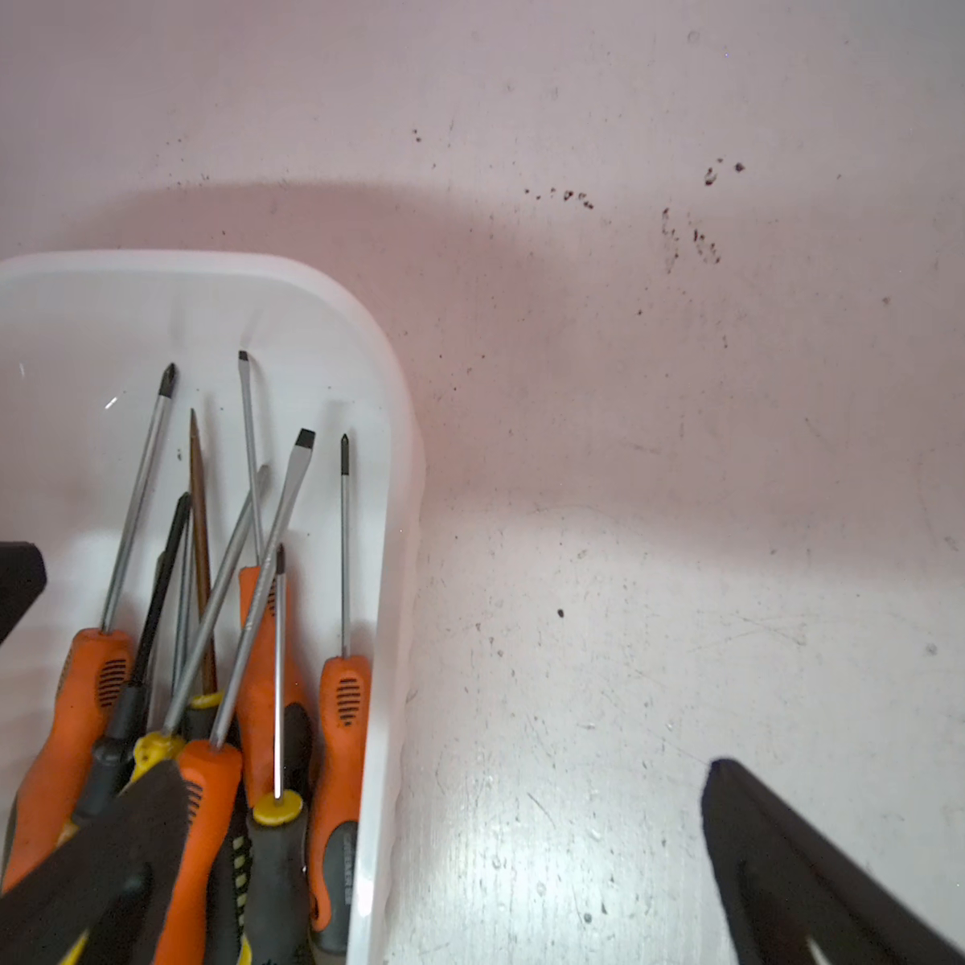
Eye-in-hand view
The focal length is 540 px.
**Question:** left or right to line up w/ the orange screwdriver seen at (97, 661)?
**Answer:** Left

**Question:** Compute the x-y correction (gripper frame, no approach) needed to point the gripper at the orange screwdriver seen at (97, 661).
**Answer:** 0.133 m left; 0.056 m down

